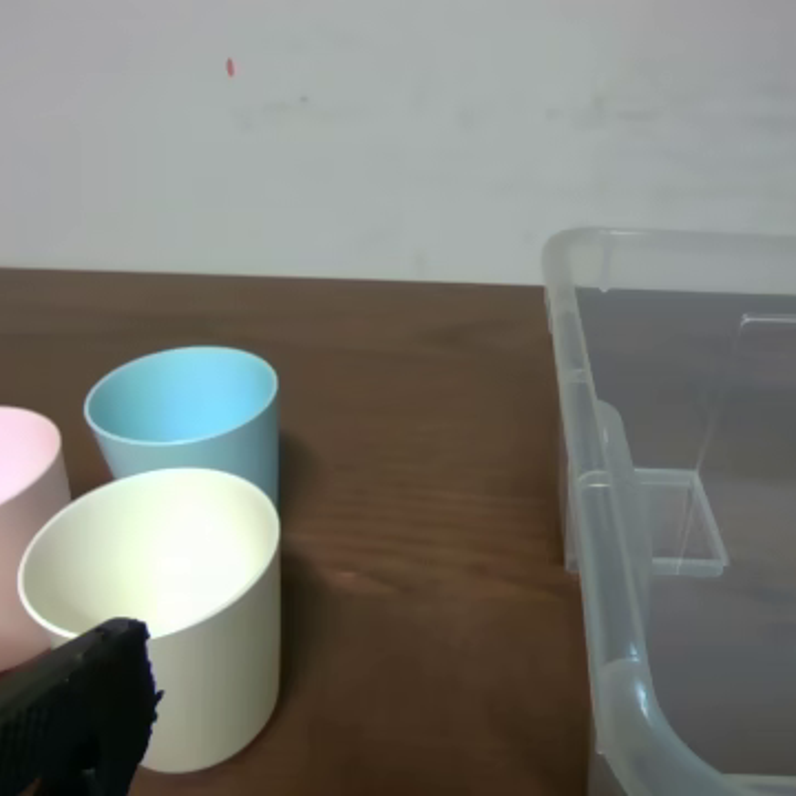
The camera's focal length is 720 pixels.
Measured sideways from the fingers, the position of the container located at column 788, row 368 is 5.9 inches to the right.
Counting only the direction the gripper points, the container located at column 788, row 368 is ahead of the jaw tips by 9.9 inches.
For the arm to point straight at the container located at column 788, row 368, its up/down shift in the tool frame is 2.7 inches down.
